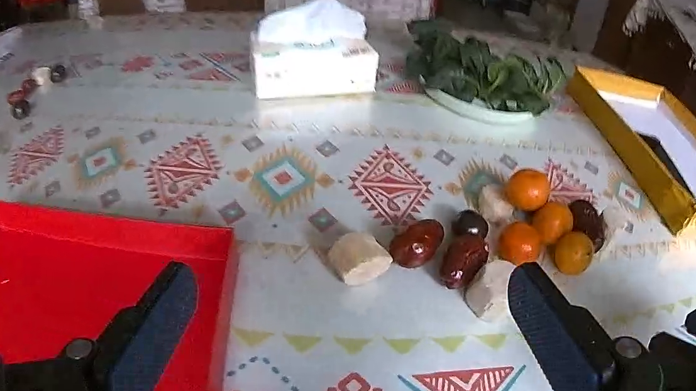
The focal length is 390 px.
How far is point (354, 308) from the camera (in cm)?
23.7
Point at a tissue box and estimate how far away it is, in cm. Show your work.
Pixel: (339, 66)
Endpoints: (251, 66), (377, 66)
Apparent size = 377 - 251 = 126 px
Physical size ≈ 14.0 cm
Distance from the camera = focal length * physical size / apparent size = 390 * 14.0 / 126 = 43.3 cm
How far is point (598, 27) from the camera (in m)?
2.41
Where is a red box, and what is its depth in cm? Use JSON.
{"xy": [32, 279], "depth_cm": 20.2}
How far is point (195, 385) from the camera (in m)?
0.18
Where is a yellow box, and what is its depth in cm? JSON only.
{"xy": [674, 202], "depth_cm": 30.6}
